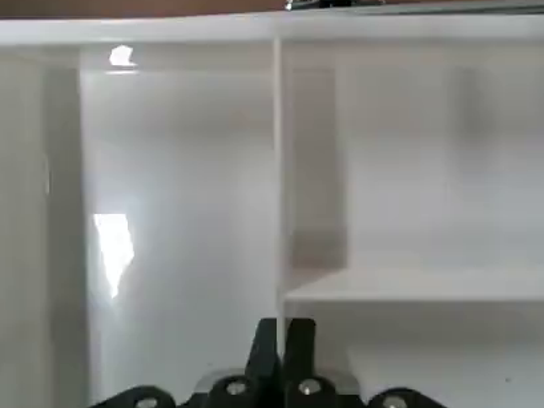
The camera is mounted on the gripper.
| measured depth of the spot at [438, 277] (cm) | 16.0 |
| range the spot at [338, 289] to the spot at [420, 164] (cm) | 4.7 |
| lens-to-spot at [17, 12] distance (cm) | 29.0 |
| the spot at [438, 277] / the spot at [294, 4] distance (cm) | 10.7 |
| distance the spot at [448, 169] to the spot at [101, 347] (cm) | 12.7 |
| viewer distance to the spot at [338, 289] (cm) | 16.0 |
